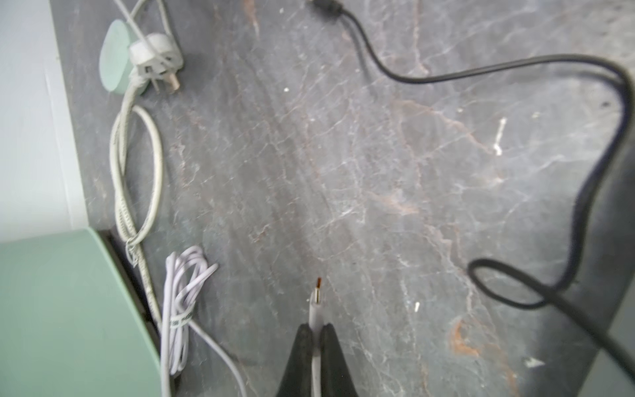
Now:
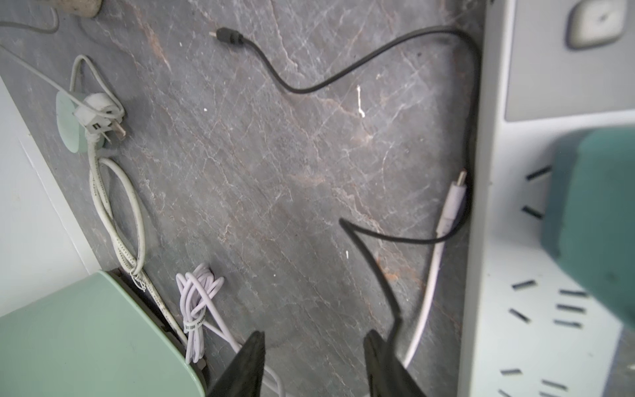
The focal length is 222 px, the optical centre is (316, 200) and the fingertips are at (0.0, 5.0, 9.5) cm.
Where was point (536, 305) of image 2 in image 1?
out of view
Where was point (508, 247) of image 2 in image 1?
out of view
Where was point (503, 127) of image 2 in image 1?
out of view
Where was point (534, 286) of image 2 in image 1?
out of view
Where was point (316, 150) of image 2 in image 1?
[418, 175]
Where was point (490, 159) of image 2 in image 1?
out of view
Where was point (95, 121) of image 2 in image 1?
[150, 63]
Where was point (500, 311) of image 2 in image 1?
out of view
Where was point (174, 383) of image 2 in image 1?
[137, 386]
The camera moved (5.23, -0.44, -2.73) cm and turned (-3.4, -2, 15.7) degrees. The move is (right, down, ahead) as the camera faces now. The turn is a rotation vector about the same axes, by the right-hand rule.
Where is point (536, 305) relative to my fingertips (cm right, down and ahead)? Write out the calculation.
Match in image 1: out of view, so can't triangulate
Depth by eye ≈ 8.9 cm
Right of the camera ≈ 8.9 cm
Down from the camera ≈ 3.9 cm
From the fingertips = (right, down, depth) − fingertips = (8.9, 3.9, 8.9) − (0.0, 5.0, 9.5) = (8.9, -1.1, -0.6) cm
Would the fingertips close on that exact spot? no
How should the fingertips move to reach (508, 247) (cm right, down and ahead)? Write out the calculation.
Match in image 1: out of view, so can't triangulate
Depth by eye ≈ 8.7 cm
Right of the camera ≈ 7.6 cm
Down from the camera ≈ 1.7 cm
From the fingertips = (right, down, depth) − fingertips = (7.6, 1.7, 8.7) − (0.0, 5.0, 9.5) = (7.6, -3.3, -0.8) cm
Would the fingertips close on that exact spot? no
